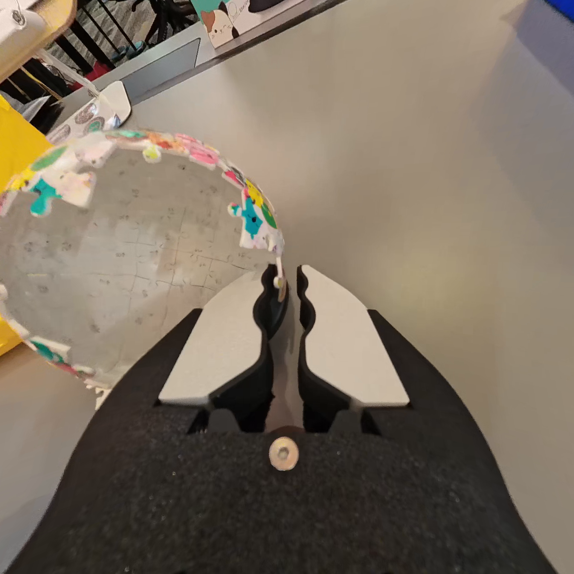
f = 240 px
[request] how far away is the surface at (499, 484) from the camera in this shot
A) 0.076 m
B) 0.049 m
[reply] B
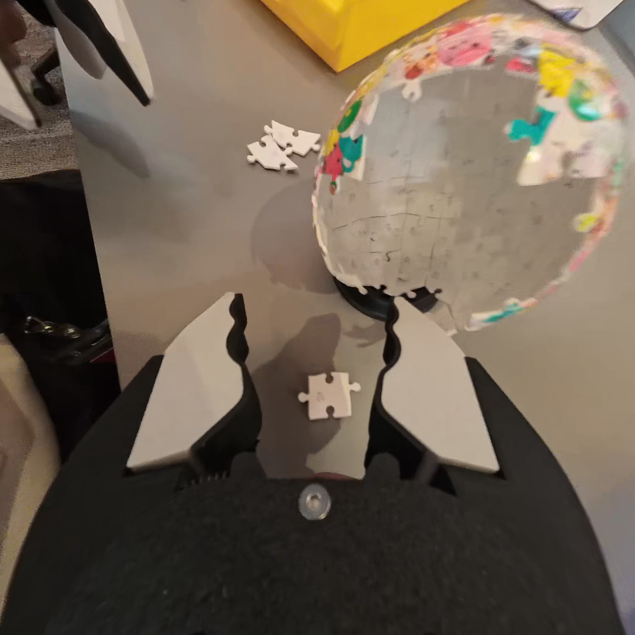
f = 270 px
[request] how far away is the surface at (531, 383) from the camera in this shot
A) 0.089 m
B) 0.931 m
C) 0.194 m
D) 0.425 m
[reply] C
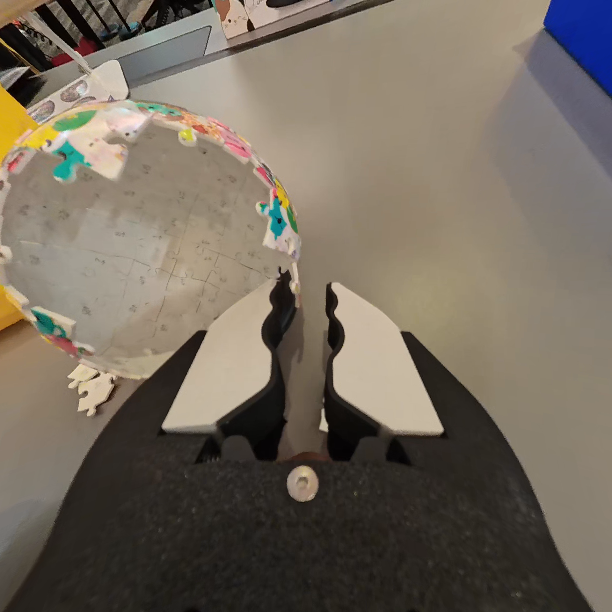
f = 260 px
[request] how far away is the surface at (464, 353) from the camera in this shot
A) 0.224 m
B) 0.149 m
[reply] B
